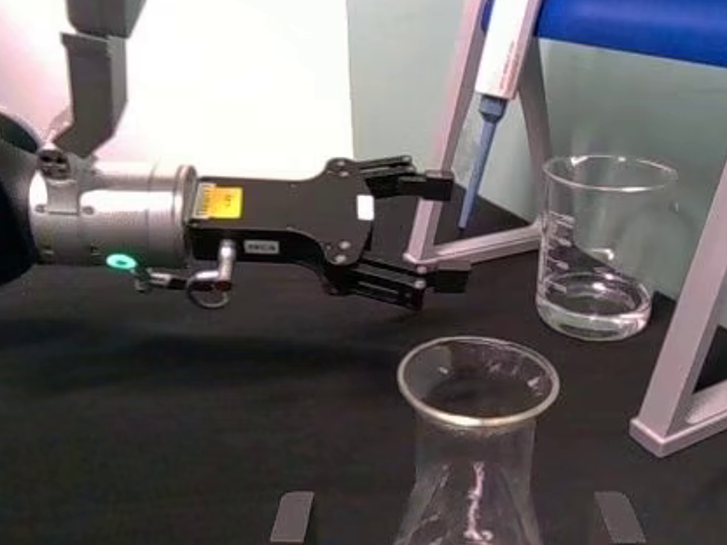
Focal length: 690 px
How far is it from point x=154, y=482 over to point x=647, y=60, in meters?
0.474
How much more distant than point x=540, y=448 is point x=647, y=60, in meters?
0.152
Estimate depth: point x=341, y=131. [meters]
1.160
Ranking point x=577, y=311 and point x=154, y=482 by distance from the camera, which comes out farther?
point x=577, y=311
What distance separates point x=668, y=446 from point x=577, y=311, in meters?
0.140
I want to know how far point x=668, y=446 is from the camera. [meters]
0.370
Depth reading at point x=55, y=254, in meters?
0.371
